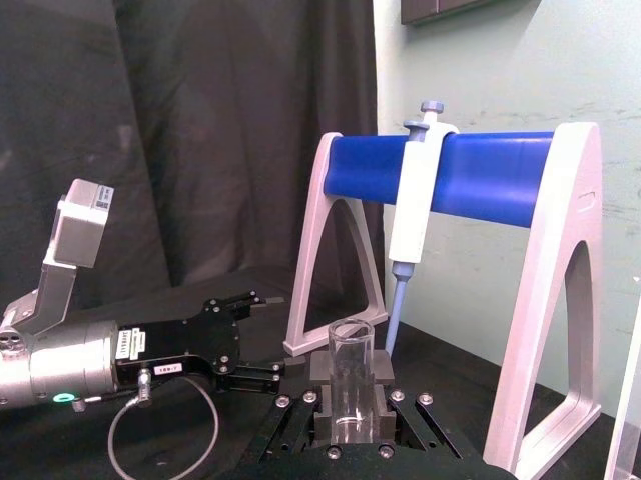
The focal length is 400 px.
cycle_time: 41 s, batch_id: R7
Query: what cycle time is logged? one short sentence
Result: The logged cycle time is 41 s.
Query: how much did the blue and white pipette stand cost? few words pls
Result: Can't tell from the photo.
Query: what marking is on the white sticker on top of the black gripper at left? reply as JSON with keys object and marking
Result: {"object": "white sticker on black gripper", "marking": "barcode"}
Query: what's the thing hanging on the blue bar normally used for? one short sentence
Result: It's a pipette, used to measure and transfer small volumes of liquid.
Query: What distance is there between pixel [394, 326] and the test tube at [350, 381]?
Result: about 22.8 cm
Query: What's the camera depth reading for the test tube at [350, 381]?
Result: about 14.1 cm
